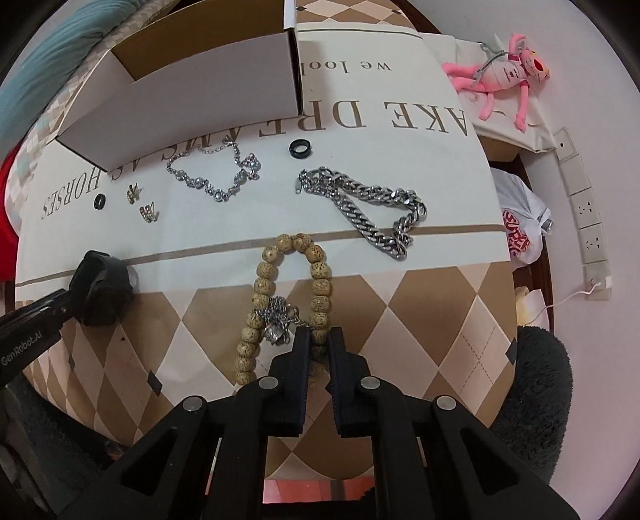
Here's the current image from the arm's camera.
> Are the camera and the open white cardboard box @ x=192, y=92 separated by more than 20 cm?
No
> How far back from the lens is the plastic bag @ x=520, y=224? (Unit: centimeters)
Close to 40.0 cm.
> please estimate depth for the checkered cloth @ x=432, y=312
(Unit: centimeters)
Maybe 12.9 cm.
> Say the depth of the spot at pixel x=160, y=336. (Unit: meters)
0.130 m or so.
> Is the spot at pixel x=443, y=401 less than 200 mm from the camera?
Yes
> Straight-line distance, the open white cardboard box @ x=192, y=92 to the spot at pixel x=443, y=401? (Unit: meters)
The distance is about 0.187 m.
